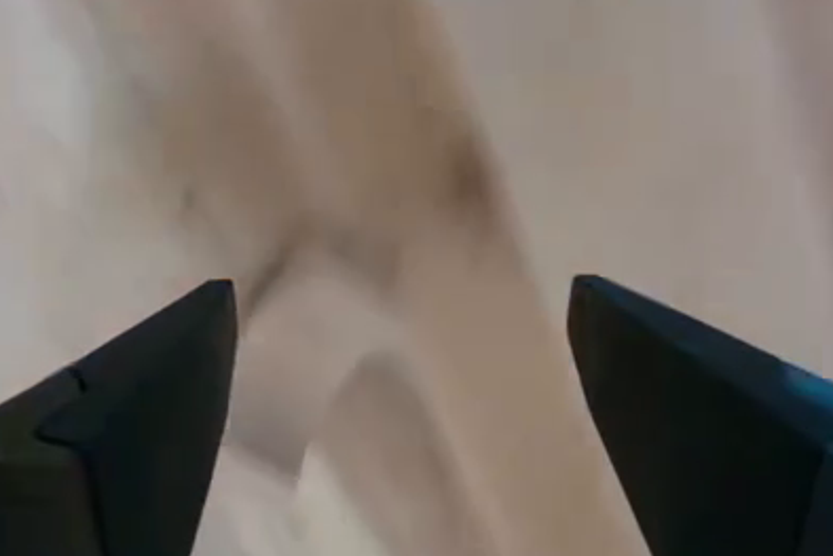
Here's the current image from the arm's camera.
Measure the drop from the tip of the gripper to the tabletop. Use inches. 3.0
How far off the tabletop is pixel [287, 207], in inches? 0.0
